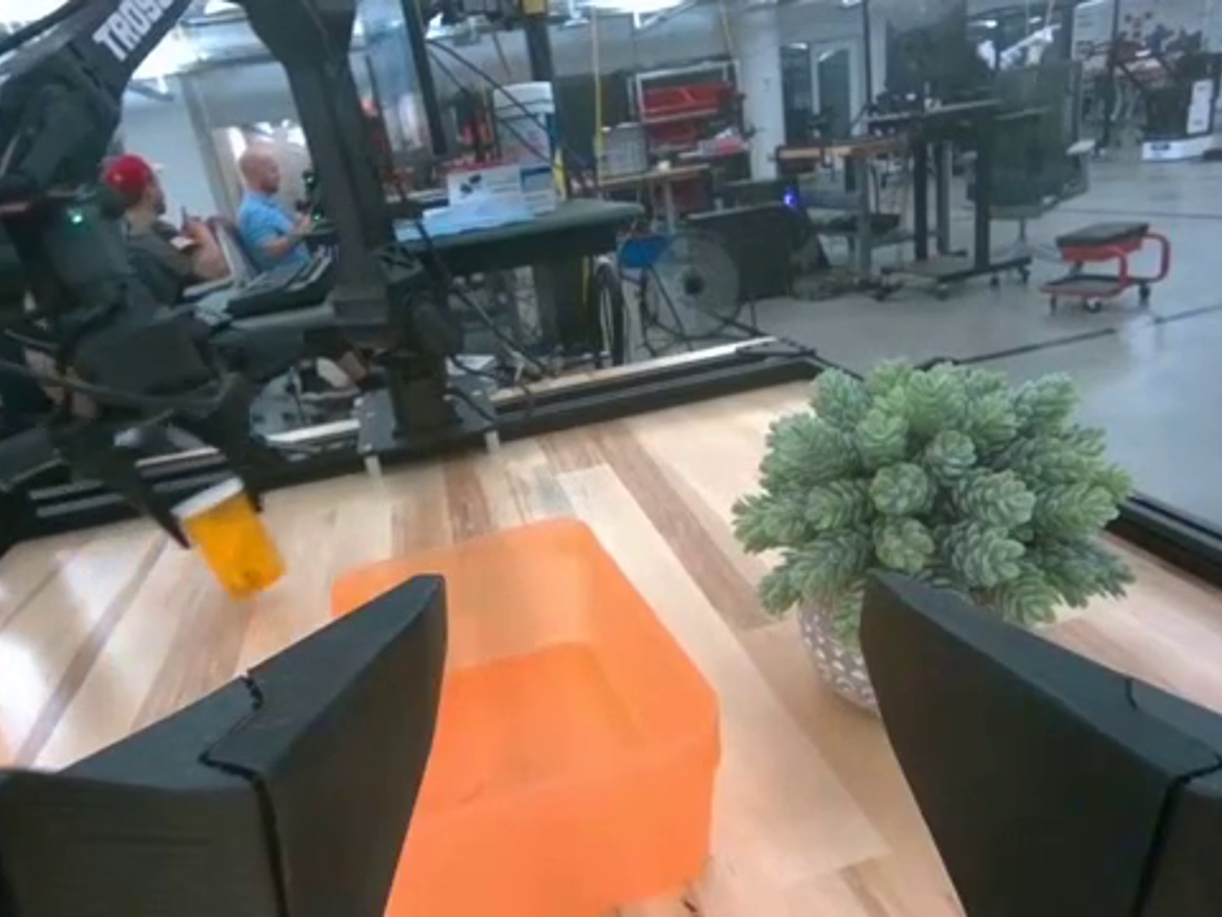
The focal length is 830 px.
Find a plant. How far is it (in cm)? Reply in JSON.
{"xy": [940, 480], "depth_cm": 30.5}
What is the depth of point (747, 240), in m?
3.67
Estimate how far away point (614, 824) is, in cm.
27.1
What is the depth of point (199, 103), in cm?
309.2
